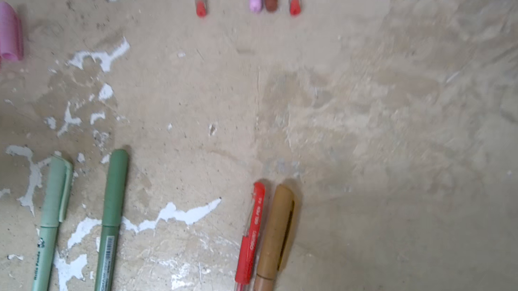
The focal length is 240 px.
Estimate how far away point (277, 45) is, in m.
0.185
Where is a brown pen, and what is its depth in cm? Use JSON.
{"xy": [275, 236], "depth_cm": 15.6}
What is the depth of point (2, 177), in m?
0.234
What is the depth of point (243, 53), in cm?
19.1
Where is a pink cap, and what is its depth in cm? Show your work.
Pixel: (9, 28)
Edges: (7, 2), (11, 60)
Apparent size = √((11 − 7)² + (60 − 2)²) = 58 px
True size ≈ 5.9 cm
Distance from the camera = focal length × true size ÷ apparent size = 240 × 5.9 ÷ 58 = 24.4 cm
